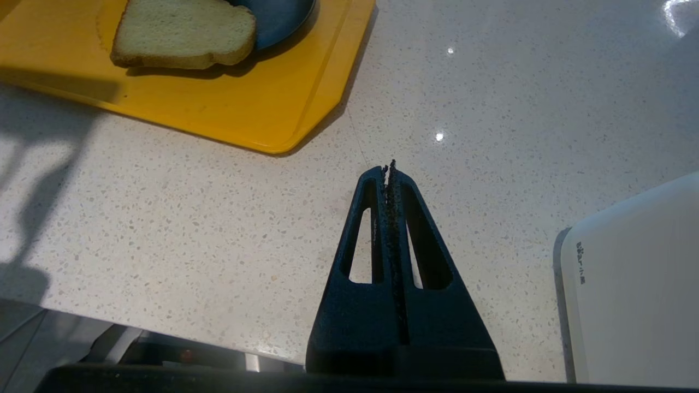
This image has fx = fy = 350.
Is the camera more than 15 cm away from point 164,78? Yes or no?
Yes
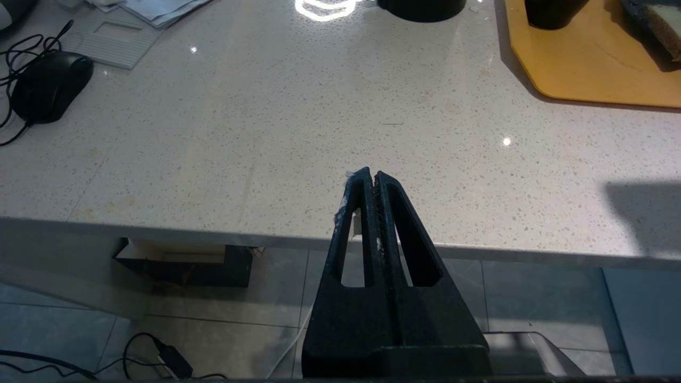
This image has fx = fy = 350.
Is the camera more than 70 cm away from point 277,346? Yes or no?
Yes
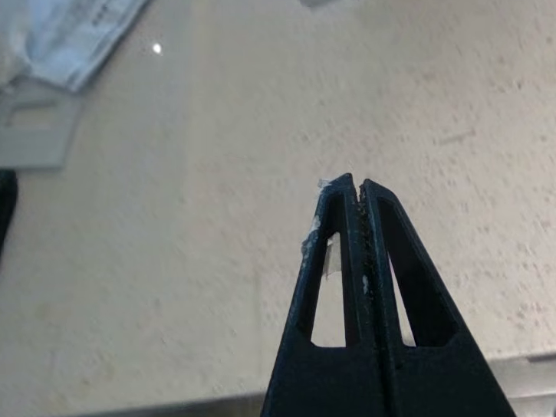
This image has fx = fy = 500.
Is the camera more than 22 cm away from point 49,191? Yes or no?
Yes
